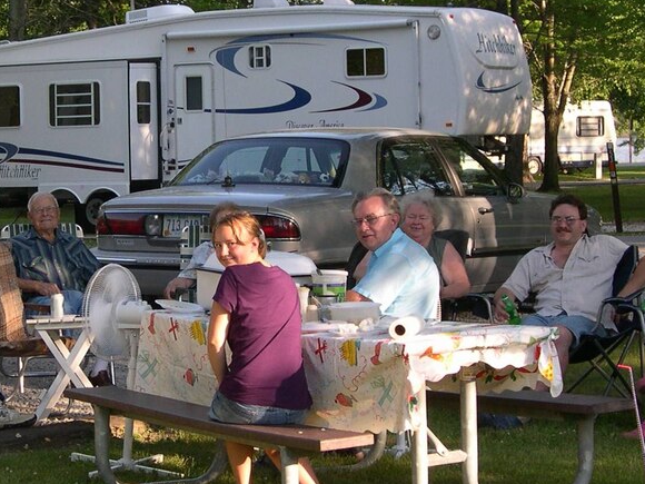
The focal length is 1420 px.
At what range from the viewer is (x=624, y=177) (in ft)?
145

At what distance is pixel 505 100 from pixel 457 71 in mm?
989

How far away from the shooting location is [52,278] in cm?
836

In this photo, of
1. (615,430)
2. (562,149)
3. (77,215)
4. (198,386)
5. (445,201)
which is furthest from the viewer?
(562,149)

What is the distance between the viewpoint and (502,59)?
17372mm

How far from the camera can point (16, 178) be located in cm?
2138

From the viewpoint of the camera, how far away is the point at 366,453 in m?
5.96

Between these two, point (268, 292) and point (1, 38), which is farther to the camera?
point (1, 38)

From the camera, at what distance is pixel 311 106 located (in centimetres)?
1779

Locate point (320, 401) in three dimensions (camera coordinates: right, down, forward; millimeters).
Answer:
(-8, 589, 5310)

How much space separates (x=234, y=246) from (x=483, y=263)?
550cm

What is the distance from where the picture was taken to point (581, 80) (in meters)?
47.7

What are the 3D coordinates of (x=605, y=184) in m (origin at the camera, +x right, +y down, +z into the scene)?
(7.42, -1.54, 37.96)

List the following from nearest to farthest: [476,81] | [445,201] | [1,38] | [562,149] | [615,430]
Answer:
[615,430]
[445,201]
[476,81]
[1,38]
[562,149]

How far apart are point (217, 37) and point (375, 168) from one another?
29.4 feet

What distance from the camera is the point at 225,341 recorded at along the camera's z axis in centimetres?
518

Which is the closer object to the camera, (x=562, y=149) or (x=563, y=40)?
(x=563, y=40)

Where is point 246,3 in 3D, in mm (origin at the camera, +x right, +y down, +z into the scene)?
(-1981, -6223, 36818)

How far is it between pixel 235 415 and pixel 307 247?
4082 millimetres

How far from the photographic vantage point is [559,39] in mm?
29888

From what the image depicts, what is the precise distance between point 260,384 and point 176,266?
15.2 ft

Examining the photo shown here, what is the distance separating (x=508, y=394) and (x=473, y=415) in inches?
19.4

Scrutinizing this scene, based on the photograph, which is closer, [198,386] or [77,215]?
[198,386]
